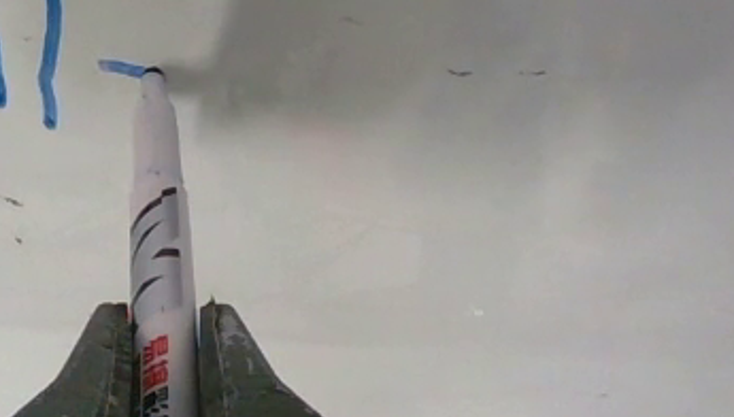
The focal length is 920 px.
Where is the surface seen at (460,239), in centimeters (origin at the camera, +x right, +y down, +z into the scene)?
(2.0, 0.7, 21.7)

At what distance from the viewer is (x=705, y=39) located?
17.8 centimetres

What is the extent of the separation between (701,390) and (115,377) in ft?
0.653

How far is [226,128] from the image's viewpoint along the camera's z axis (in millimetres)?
189

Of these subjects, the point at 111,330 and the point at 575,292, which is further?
the point at 575,292

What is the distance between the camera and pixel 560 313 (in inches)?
9.32

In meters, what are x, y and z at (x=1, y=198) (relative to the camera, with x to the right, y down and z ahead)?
(-0.085, -0.002, 0.201)

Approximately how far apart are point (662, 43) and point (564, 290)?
71mm

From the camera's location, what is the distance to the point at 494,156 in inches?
7.77

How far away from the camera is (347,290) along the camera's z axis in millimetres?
229

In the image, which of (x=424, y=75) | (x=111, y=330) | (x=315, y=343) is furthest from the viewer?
(x=315, y=343)

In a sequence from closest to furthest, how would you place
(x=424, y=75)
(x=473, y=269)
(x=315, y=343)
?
(x=424, y=75) < (x=473, y=269) < (x=315, y=343)

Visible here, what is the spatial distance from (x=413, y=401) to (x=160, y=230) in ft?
0.499

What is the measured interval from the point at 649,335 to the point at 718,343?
0.017 metres

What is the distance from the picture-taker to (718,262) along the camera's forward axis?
224mm

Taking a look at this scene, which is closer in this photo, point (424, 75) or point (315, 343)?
point (424, 75)

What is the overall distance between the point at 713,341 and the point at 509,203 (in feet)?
0.240

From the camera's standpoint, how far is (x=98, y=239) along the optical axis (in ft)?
0.699

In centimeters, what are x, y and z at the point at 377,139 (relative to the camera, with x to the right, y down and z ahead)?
(0.1, -1.4, 19.3)

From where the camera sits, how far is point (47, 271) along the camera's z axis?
8.69 inches

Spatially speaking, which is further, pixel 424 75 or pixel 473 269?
pixel 473 269

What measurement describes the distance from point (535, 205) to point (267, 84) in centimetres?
6.6

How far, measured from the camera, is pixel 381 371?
10.08 inches
